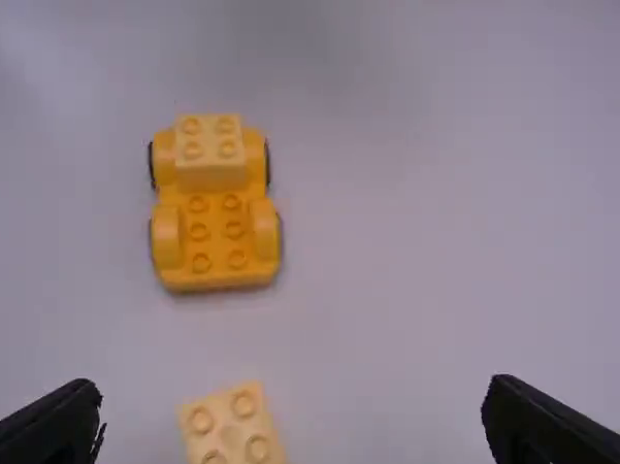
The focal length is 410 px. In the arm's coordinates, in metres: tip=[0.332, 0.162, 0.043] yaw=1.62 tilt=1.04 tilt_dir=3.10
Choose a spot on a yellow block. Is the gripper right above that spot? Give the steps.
Yellow block: at (235, 454)
Going straight down, the gripper lands at: (268, 442)
Offset right in the picture ≈ -0.012 m
Offset up in the picture ≈ -0.004 m
Picture right, in the arm's axes = (cos(yaw), sin(yaw)) = (cos(1.62), sin(1.62)) = (-0.049, 0.999)
Picture up, in the arm's axes = (-sin(yaw), cos(yaw)) = (-0.999, -0.049)
Move = offset right * picture right + offset up * picture up = -0.012 * (-0.049, 0.999) + (-0.004) * (-0.999, -0.049) = (0.005, -0.012) m
Goal = tip + move = (0.332, 0.162) + (0.005, -0.012) = (0.337, 0.150) m
Length of the move = sqrt(0.005^2 + (-0.012)^2) = 0.013 m
Lined up (within 0.02 m)? 0.013 < 0.02, so yes
